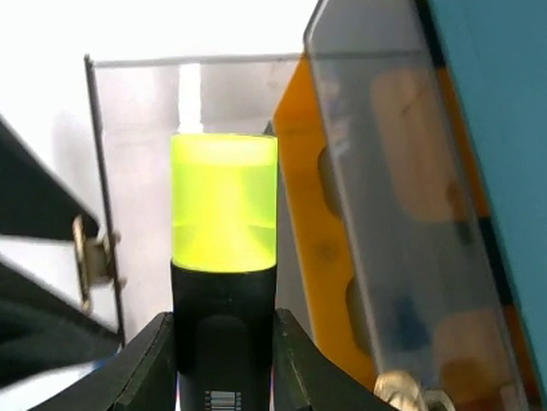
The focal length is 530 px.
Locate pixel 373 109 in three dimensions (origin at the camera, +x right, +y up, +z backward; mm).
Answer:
(35, 33, -190)

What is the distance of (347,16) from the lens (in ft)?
0.652

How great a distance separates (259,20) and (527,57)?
30.2cm

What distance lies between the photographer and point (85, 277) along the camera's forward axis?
20.8cm

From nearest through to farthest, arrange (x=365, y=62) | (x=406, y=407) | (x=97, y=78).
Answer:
(x=406, y=407), (x=365, y=62), (x=97, y=78)

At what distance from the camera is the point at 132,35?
0.396 m

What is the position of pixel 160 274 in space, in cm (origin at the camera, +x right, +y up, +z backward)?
(-7.4, -4.5, -34.2)

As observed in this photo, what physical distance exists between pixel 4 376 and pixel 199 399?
0.076 meters

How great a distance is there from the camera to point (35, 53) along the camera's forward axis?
373mm

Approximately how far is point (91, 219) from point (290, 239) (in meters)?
0.105

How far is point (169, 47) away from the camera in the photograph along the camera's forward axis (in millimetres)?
401

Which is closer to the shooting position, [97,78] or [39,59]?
[97,78]

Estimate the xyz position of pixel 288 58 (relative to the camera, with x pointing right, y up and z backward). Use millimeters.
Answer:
(7, 67, -253)

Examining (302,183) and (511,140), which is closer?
(511,140)

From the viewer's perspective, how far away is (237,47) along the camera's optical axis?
0.416 meters

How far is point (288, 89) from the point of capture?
0.276 m

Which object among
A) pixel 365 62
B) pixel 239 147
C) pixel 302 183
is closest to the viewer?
pixel 239 147

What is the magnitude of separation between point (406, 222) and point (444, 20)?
61mm

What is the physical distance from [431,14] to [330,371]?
0.109 meters

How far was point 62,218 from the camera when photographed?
0.739 feet

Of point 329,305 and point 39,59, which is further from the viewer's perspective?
point 39,59

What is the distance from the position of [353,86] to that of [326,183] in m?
0.099

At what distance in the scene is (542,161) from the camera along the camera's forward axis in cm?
14.7
